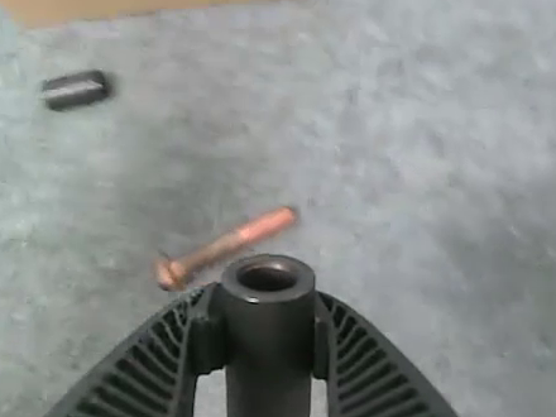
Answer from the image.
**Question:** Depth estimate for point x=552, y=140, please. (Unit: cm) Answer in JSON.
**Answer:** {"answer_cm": 27.8}

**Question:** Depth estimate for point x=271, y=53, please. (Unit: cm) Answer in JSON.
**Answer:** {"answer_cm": 32.8}

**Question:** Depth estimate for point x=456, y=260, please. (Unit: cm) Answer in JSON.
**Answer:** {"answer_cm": 26.7}

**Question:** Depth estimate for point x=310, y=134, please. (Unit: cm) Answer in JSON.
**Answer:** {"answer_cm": 30.5}

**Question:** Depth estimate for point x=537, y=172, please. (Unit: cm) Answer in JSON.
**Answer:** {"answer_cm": 27.4}

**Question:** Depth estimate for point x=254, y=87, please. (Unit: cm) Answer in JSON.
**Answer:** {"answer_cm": 32.2}

